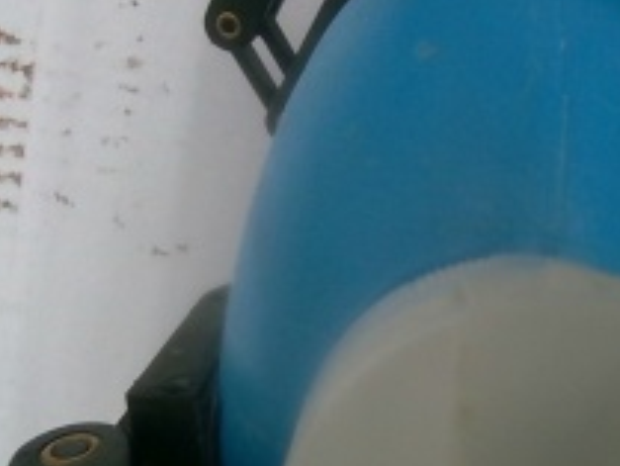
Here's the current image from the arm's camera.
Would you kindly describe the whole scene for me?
A large, smooth, rounded object fills the right side of the view, blue with a pale, round-edged area at the lower right. Dark gripper parts with brass-coloured rings show at the top and lower left. Behind them is a whitish surface with scattered brownish marks on its left side.
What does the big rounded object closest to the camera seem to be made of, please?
Plastic, by the look of it.
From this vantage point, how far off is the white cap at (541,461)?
55 millimeters
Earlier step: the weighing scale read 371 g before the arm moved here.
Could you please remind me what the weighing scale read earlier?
371 g
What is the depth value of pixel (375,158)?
77 millimeters
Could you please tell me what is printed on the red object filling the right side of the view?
The large object on the right is actually blue, and no printing can be made out on it.
